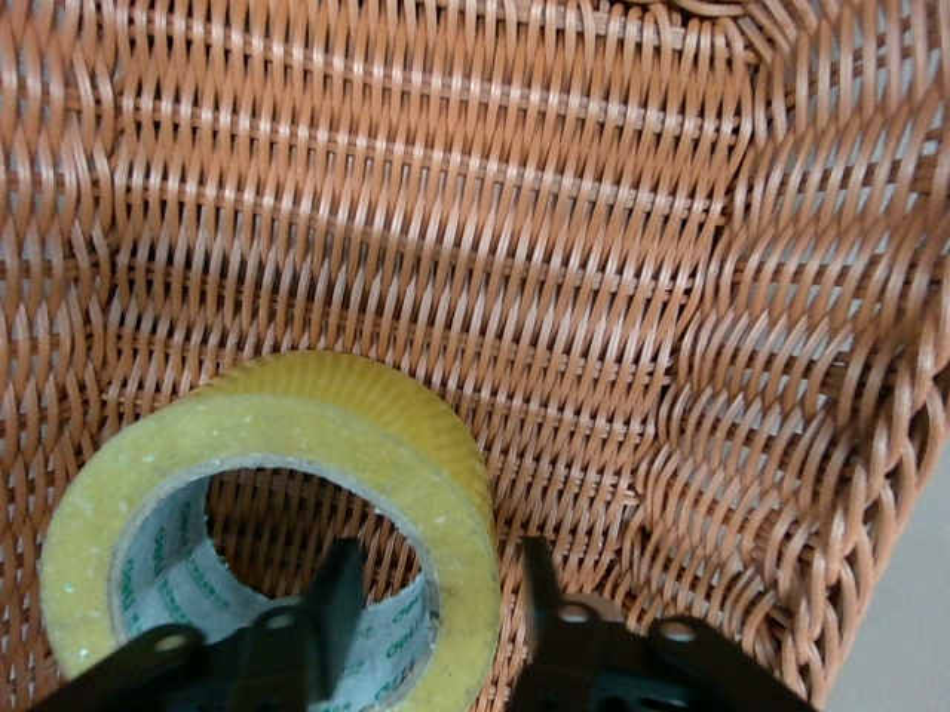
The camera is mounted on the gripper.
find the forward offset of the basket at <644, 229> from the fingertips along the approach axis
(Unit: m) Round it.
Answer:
0.01 m
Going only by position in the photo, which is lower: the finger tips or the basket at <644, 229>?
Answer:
the finger tips
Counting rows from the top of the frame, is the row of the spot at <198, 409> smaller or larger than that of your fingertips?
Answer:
smaller
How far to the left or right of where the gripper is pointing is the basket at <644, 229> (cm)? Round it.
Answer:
right by 6 cm
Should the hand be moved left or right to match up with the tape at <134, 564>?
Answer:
left
